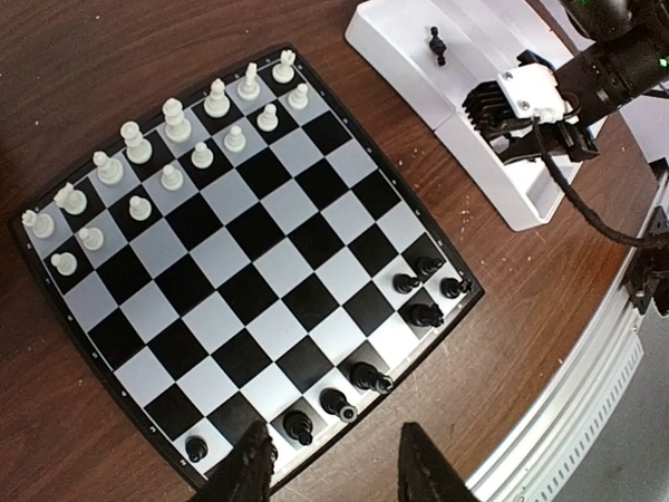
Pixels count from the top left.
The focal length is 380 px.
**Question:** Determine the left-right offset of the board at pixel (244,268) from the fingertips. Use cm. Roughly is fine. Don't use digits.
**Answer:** six centimetres to the left

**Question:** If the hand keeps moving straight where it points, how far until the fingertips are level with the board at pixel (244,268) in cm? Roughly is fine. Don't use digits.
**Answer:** sixteen centimetres

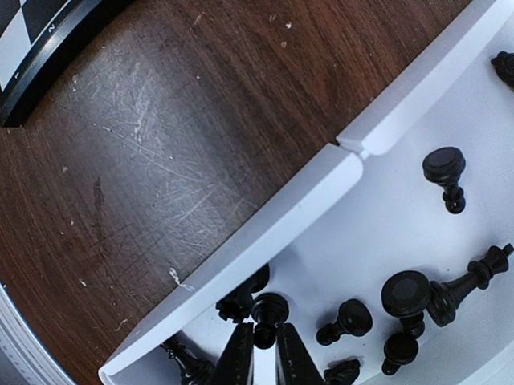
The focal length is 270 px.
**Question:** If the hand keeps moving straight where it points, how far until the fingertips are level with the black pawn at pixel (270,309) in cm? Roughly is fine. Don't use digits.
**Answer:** one centimetre

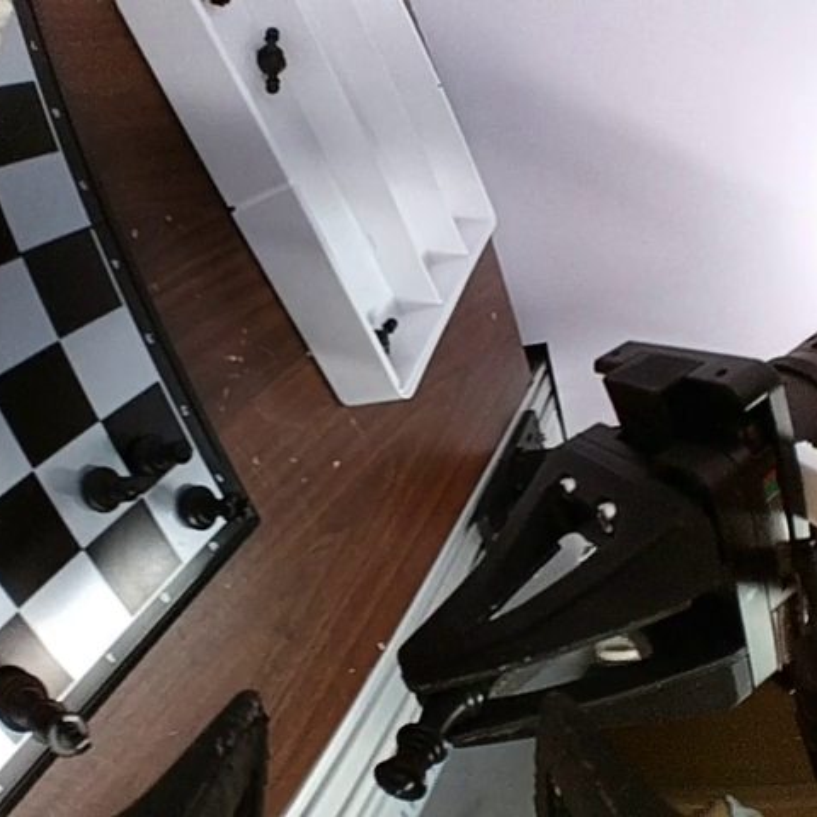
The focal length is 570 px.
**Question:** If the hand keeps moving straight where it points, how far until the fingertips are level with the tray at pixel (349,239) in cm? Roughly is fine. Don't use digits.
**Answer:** thirty-one centimetres

